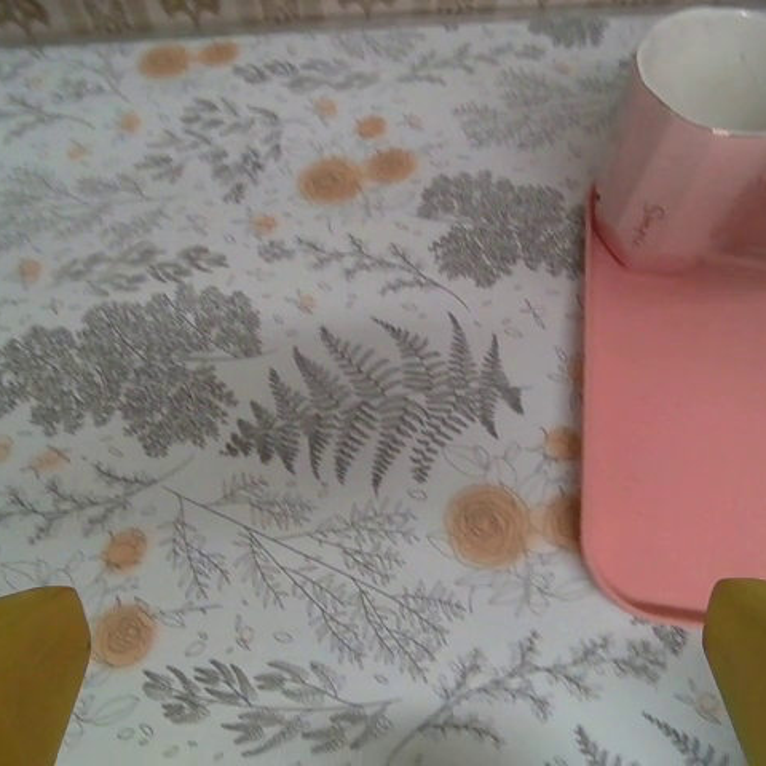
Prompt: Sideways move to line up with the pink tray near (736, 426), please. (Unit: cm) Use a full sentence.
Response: For the fingers to line up with the pink tray near (736, 426), the hand should shift 17.6 centimetres right.

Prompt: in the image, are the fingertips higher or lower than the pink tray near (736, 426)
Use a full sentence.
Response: In the image, the fingertips appear lower than the pink tray near (736, 426).

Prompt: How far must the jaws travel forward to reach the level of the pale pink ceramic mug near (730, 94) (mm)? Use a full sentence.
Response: The forward distance from the fingertips along the gripper's axis to the pale pink ceramic mug near (730, 94) is 257 millimetres.

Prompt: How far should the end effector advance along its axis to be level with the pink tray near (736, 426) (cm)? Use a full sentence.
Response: In the gripper's forward direction, the gap from the tips to the pink tray near (736, 426) measures 20.2 centimetres.

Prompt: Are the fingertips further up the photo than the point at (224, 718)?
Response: Yes.

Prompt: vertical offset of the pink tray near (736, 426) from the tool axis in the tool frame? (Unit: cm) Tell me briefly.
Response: The gripper should go 8.3 centimetres down.

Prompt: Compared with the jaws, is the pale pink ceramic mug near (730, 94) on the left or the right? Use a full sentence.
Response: Measured against the claw, the pale pink ceramic mug near (730, 94) lies right.

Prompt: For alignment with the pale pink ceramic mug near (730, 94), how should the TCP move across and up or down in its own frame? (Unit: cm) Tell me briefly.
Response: You'd move 16.4 centimetres right and 6.8 centimetres up.

